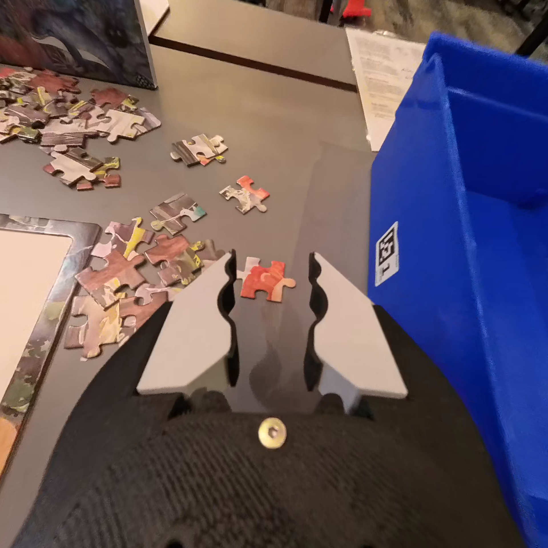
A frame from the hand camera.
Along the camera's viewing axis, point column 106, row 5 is 20cm out.
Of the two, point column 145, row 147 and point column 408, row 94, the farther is point column 145, row 147.
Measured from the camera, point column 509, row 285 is 21cm away.
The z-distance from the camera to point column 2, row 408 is 13cm.
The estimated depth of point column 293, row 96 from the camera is 28cm.
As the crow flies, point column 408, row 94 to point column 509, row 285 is 19cm.
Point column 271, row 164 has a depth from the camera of 23cm.
